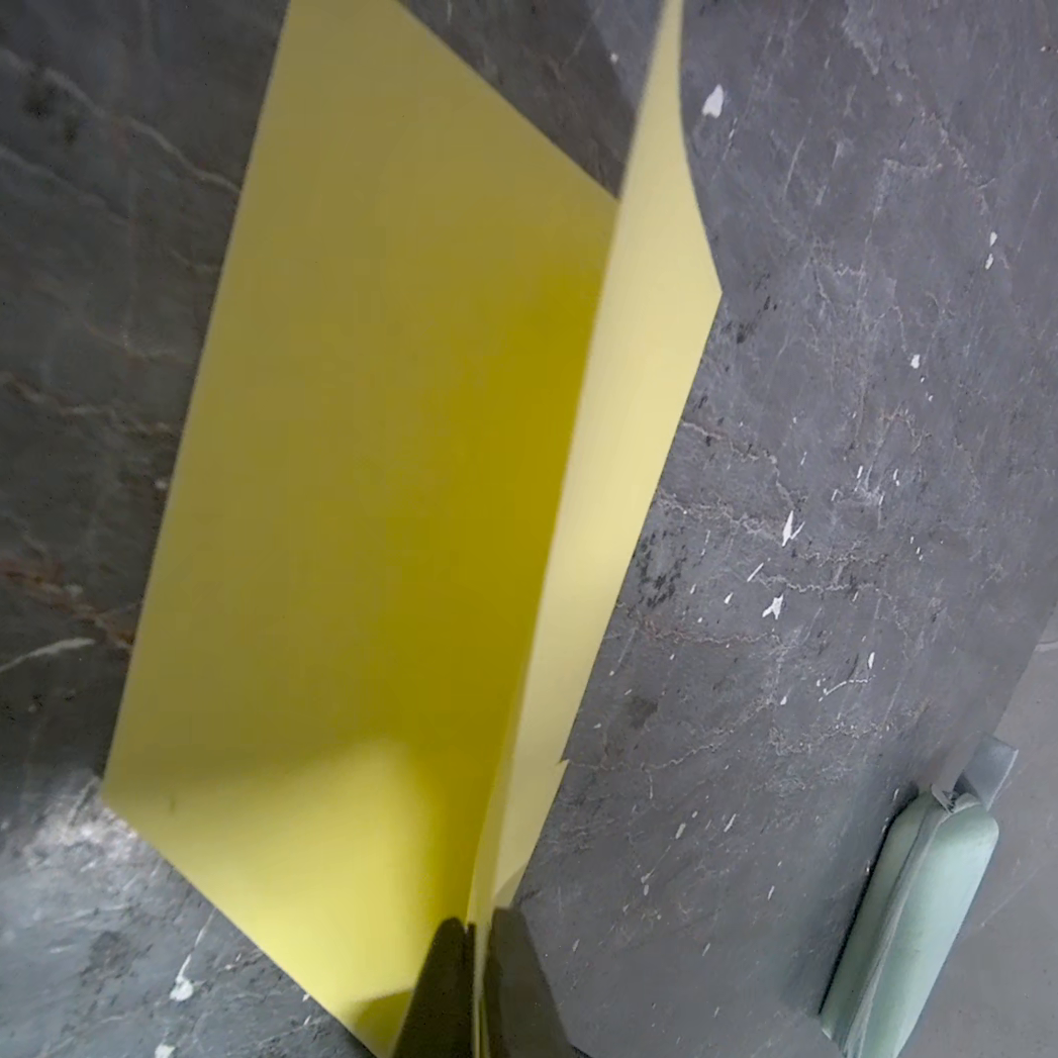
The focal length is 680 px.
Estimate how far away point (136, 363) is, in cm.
7.8
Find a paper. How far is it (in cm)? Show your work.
Position in the image: (271, 776)
Endpoints: (296, 980), (513, 110)
Size in the image = √((513 − 296)² + (980 − 110)²) = 897 px
Real size ≈ 14.1 cm
Distance = focal length × real size ÷ size in the image = 680 × 14.1 ÷ 897 = 10.7 cm
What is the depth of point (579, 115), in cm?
10.6
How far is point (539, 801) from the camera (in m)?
0.16
